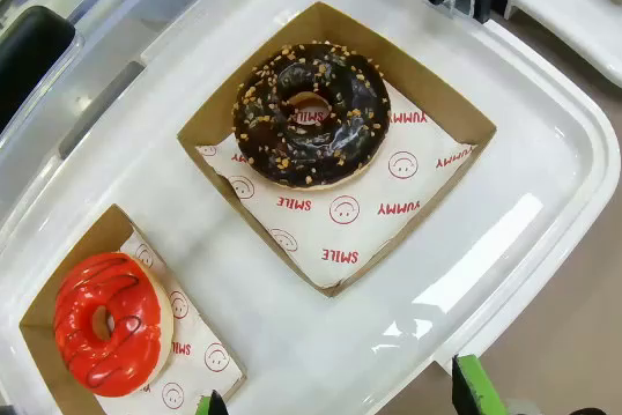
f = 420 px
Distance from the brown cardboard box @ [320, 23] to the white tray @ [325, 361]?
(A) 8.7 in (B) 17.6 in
(A)
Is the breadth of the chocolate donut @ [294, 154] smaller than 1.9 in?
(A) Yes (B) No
(B)
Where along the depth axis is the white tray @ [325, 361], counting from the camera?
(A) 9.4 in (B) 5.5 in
(A)
